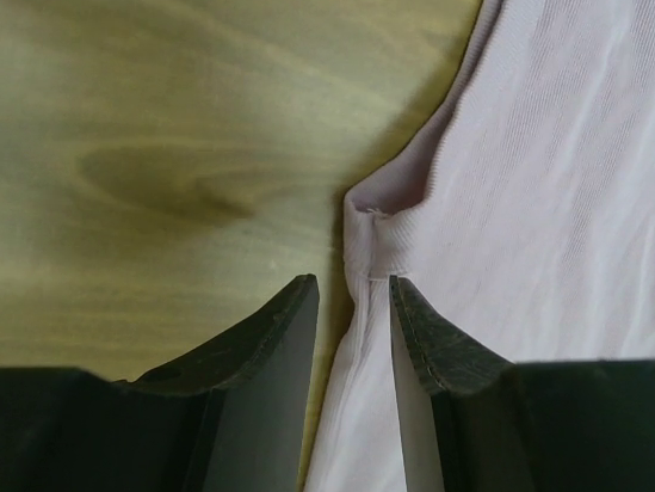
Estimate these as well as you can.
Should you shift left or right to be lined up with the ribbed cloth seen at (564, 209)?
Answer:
right
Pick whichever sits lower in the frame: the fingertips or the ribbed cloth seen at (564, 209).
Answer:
the fingertips
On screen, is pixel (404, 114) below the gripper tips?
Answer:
no
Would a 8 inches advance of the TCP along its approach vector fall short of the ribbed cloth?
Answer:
no
